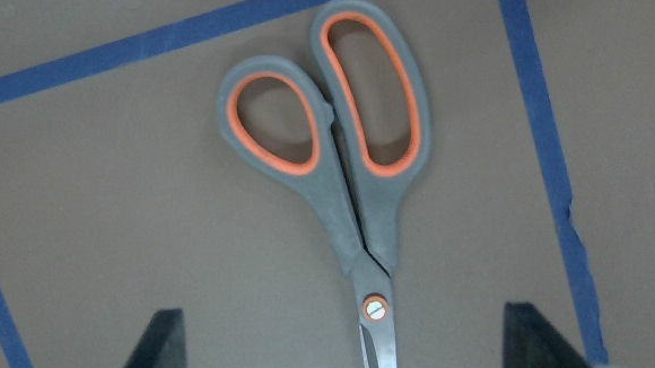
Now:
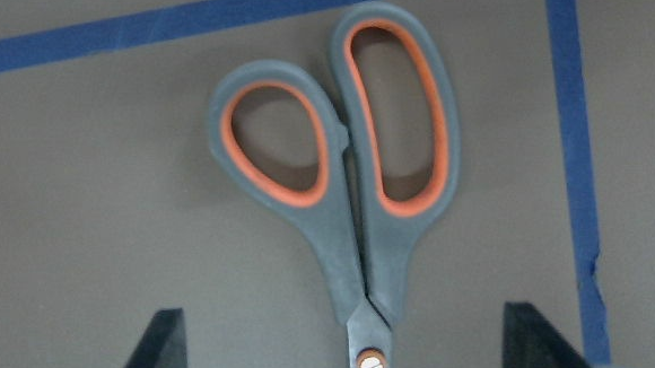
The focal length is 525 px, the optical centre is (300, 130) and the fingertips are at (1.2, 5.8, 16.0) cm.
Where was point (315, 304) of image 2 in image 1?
[323, 259]
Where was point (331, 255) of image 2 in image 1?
[329, 214]
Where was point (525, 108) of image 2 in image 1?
[487, 76]
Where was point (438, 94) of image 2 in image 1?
[404, 70]
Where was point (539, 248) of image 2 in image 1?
[516, 198]
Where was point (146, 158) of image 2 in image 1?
[171, 147]
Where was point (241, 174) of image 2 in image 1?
[248, 152]
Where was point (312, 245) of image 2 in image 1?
[312, 207]
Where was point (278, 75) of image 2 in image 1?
[269, 67]
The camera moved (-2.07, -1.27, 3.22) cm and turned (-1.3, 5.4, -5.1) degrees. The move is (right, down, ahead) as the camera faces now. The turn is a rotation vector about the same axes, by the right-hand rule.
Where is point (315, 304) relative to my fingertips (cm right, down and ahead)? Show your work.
Same point in image 1: (323, 259)
Lens distortion: small
Without the rotation = (323, 259) rotated by (1.3, -5.4, 5.1) degrees = (263, 246)
Parallax in y = 246 - 304 = -58 px
Pixels from centre = 246 - 130 = 116 px
Depth = (focal length · move down - pixels from centre · move ahead) / parallax = (525 · (-1.27) - 116 · 3.22) / (-58) = (-666.75 - 373.52) / (-58) = -1040.27 / (-58) = 17.9 cm
Right of the camera = (x - centre x) · depth / focal length = (315 - 300) · 17.9 / 525 = 0.5 cm
Down from the camera = (y - centre y) · depth / focal length = (304 - 130) · 17.9 / 525 = 5.9 cm
Offset = (right, down, depth) - fingertips = (0.5, 5.9, 17.9) - (1.2, 5.8, 16.0) = (-0.7, 0.1, 1.9) cm
Between the fingers? no
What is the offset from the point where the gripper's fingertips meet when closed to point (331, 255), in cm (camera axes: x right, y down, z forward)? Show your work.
Same point in image 1: (329, 214)
Lens distortion: small
Without the rotation = (329, 214) rotated by (1.3, -5.4, 5.1) degrees = (272, 202)
Parallax in x = 272 - 331 = -59 px
Pixels from centre = 272 - 300 = -28 px
Depth = (focal length · move right - pixels from centre · move ahead) / parallax = (525 · (-2.07) - (-28) · 3.22) / (-59) = (-1086.75 - (-90.16)) / (-59) = -996.59 / (-59) = 16.9 cm
Right of the camera = (x - centre x) · depth / focal length = (331 - 300) · 16.9 / 525 = 1.0 cm
Down from the camera = (y - centre y) · depth / focal length = (255 - 130) · 16.9 / 525 = 4.0 cm
Offset = (right, down, depth) - fingertips = (1.0, 4.0, 16.9) - (1.2, 5.8, 16.0) = (-0.2, -1.8, 0.9) cm
Between the fingers? maybe
